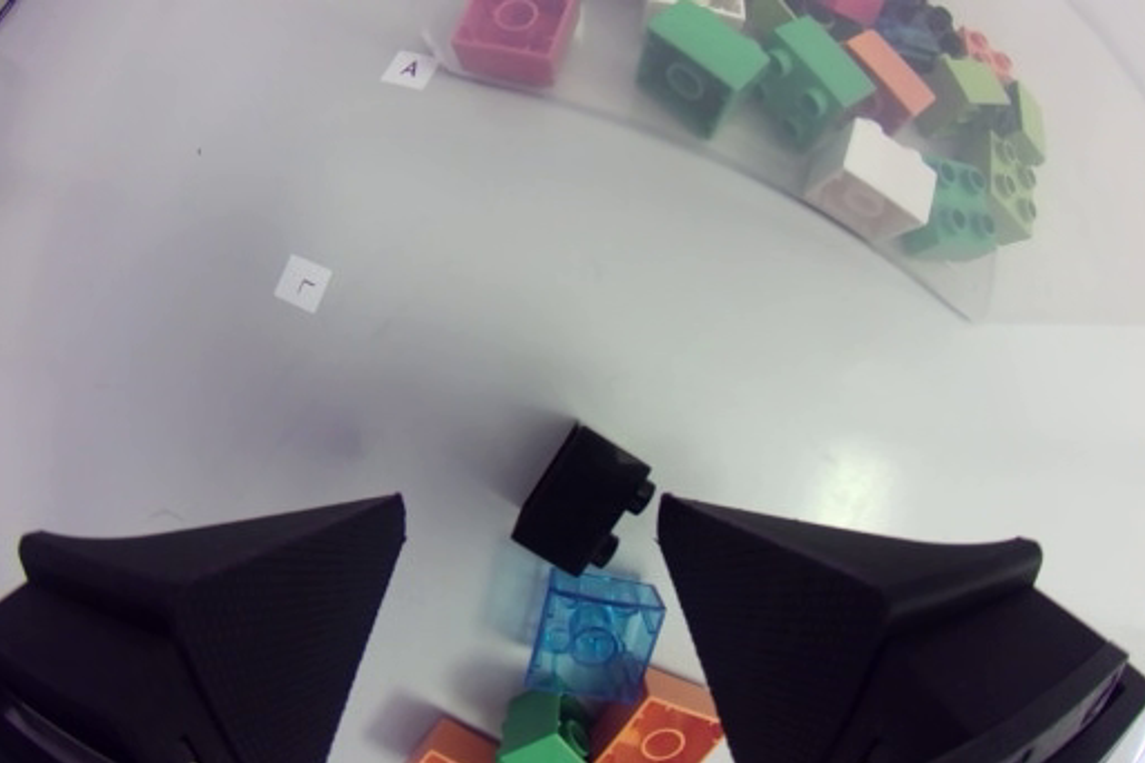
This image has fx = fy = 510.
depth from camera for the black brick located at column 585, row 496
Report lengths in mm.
113 mm

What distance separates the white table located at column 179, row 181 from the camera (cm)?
15.7 cm

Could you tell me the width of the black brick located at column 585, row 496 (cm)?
2.0 cm

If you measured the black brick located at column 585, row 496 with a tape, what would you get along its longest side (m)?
0.031 m

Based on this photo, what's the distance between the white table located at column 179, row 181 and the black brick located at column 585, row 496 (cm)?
19.3 cm

